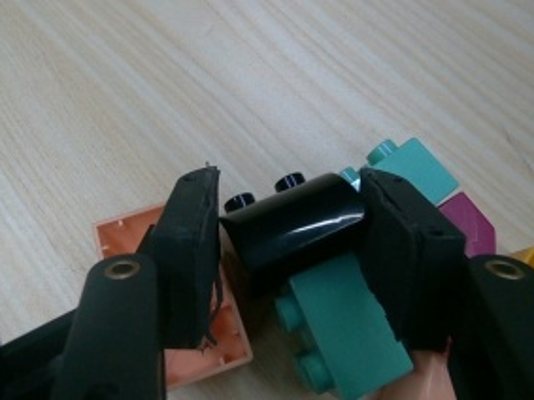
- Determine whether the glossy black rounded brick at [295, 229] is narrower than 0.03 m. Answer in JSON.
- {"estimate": true}
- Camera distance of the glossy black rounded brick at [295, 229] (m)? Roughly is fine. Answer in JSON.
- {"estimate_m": 0.08}
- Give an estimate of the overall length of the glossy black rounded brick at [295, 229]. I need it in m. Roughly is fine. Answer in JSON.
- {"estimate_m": 0.03}
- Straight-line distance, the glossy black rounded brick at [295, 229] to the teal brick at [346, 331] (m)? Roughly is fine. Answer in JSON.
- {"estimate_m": 0.03}
